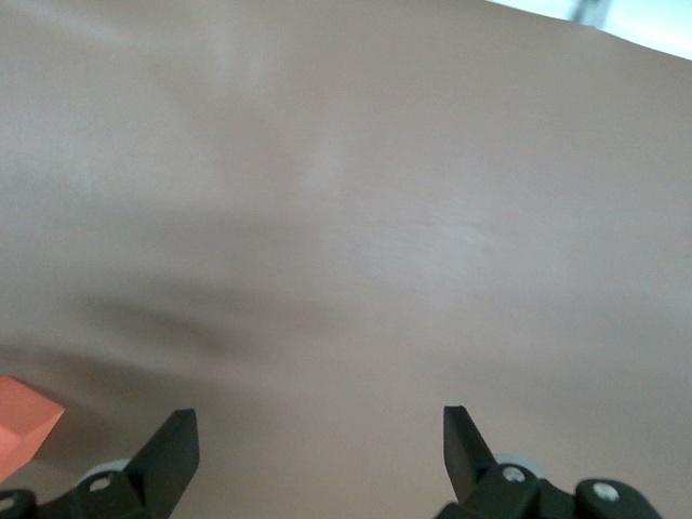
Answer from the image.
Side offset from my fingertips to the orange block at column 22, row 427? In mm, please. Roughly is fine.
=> left by 277 mm
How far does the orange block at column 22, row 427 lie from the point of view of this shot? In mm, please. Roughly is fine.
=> ~368 mm
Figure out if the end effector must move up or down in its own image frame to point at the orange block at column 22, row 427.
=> down
